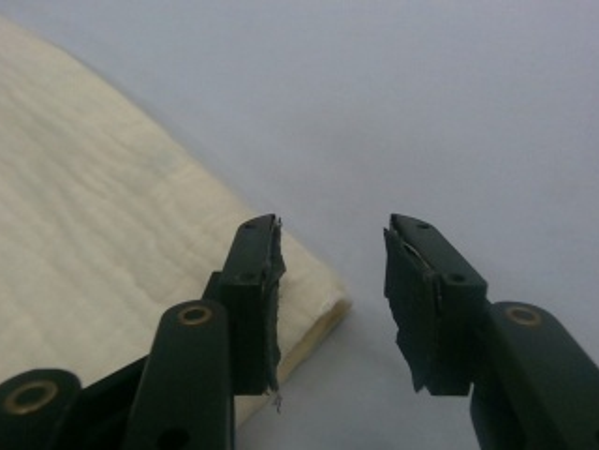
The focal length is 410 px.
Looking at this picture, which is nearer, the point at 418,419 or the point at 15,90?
the point at 418,419

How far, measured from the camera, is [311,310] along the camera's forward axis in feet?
0.379

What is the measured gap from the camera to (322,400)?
4.80 inches

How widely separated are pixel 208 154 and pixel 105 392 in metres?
0.124

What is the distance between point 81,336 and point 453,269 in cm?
9.9

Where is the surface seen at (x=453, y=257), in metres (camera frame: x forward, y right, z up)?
(0.081, 0.031, -0.007)

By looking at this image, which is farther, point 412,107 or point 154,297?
point 412,107

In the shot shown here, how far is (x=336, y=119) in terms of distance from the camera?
17.9cm

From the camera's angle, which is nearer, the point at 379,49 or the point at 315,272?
the point at 315,272

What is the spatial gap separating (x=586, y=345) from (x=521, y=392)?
92 millimetres

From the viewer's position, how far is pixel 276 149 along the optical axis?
17.2cm

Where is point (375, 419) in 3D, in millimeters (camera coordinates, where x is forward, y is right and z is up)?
(119, 22, -57)

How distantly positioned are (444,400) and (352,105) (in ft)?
0.406

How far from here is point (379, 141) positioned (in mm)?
171

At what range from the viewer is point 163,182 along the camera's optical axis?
158mm

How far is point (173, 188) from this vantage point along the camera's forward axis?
156mm

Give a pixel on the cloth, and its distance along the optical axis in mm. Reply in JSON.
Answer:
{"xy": [42, 205], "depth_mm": 160}

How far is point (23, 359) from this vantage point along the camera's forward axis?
0.357 ft
